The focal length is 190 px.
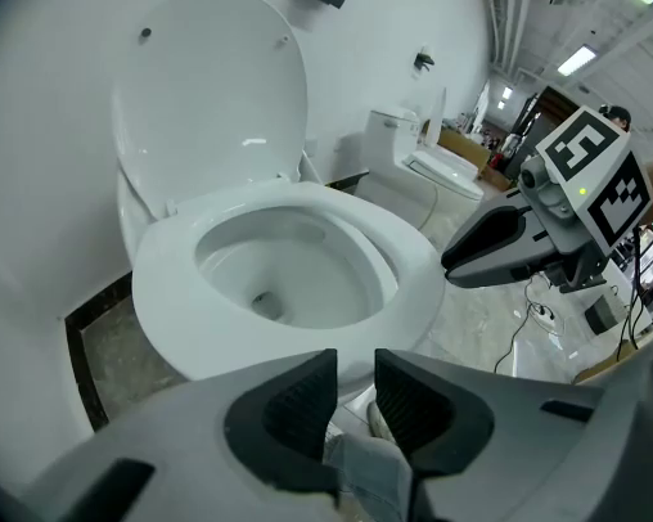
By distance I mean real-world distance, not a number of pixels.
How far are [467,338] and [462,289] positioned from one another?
30.2cm

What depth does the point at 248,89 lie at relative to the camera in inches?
11.50

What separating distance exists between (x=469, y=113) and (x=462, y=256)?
18.259ft

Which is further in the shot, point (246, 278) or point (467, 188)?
point (467, 188)

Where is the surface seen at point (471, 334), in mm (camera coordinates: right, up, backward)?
(678, -363, -748)

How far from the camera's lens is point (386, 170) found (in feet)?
3.233

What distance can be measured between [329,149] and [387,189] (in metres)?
0.423

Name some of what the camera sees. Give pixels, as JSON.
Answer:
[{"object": "seat", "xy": [399, 255]}, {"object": "lid", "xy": [212, 88]}]

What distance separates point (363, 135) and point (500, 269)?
1.377 metres

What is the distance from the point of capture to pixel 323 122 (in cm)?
87.7

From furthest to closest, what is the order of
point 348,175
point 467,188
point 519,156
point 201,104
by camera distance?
1. point 519,156
2. point 348,175
3. point 467,188
4. point 201,104

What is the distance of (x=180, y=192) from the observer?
0.314 metres

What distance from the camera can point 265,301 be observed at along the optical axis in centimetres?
54.1

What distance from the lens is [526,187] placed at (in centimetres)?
12.4

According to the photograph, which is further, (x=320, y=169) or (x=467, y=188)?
(x=320, y=169)

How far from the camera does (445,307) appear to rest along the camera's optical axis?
832 mm

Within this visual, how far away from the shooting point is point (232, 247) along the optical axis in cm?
41.2

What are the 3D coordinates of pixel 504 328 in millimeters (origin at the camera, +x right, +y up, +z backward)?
(970, -389, -790)
